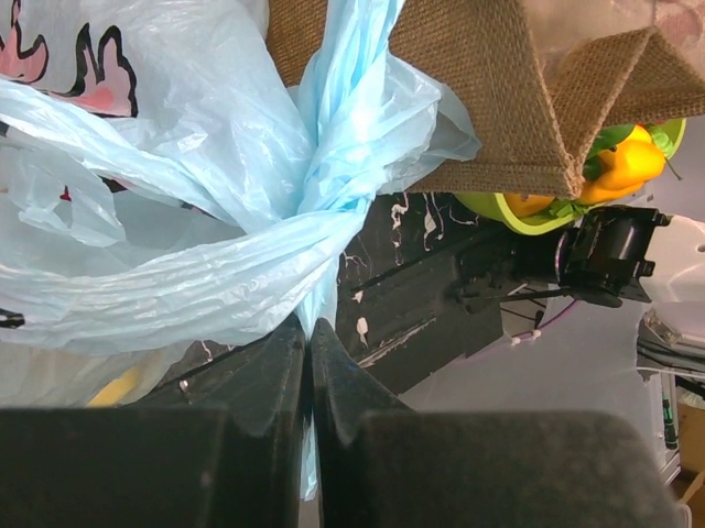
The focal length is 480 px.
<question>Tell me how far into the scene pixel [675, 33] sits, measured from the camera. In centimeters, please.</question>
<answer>It's 23.6 centimeters away.</answer>
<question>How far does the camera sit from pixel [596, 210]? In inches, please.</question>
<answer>Estimated at 18.2 inches.</answer>
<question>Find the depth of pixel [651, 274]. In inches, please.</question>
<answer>Pixel [651, 274] sits about 16.2 inches away.</answer>
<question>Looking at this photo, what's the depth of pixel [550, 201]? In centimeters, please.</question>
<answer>About 46.2 centimeters from the camera.</answer>
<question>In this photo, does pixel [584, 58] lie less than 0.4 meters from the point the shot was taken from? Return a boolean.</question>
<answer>True</answer>
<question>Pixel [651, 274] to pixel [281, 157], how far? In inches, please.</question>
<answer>Approximately 15.2 inches.</answer>
